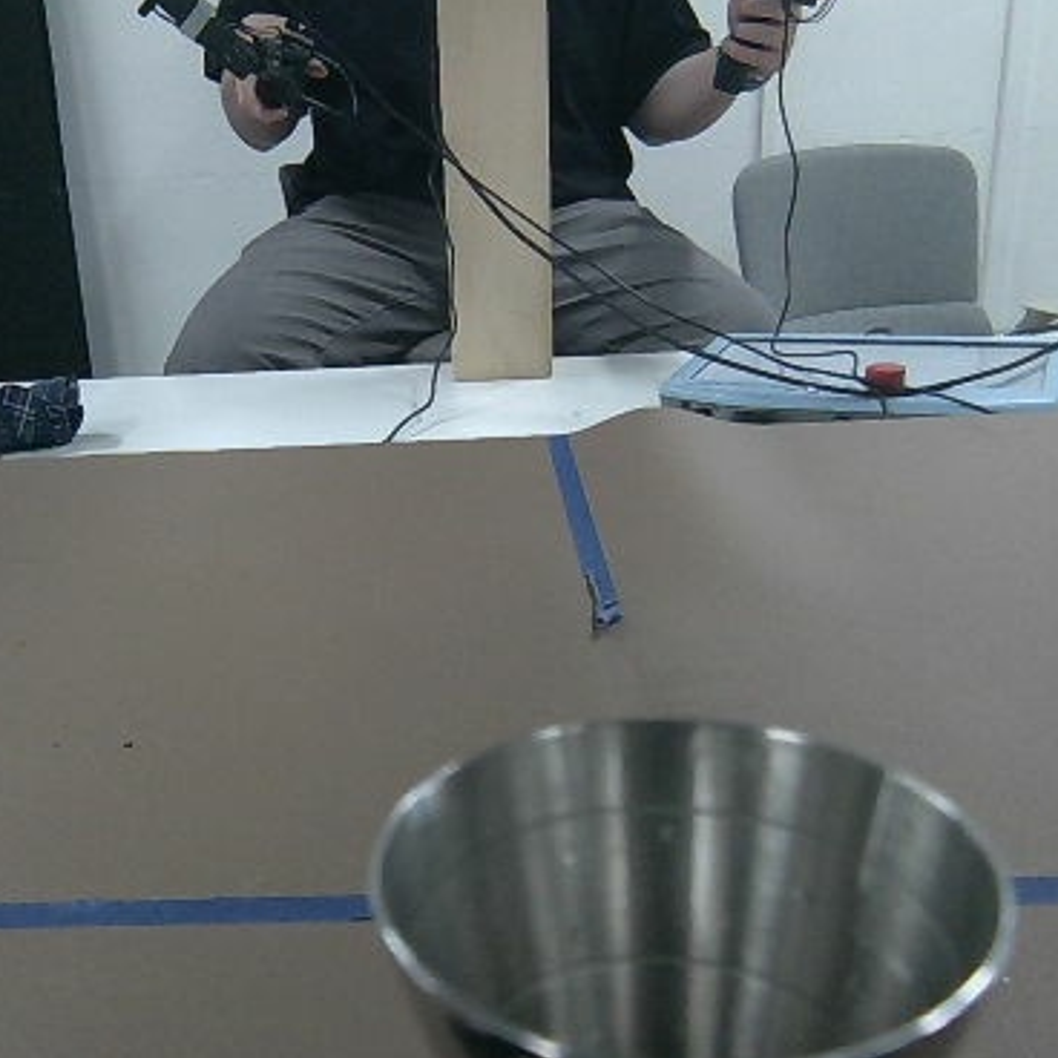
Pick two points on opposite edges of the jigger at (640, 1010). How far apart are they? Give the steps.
True size ≈ 3.7 cm
Edges: (418, 1010), (967, 1010)
Size in pixels = 967 - 418 = 549 px
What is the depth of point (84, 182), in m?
2.40
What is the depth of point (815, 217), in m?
2.05
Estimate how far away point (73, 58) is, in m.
2.33
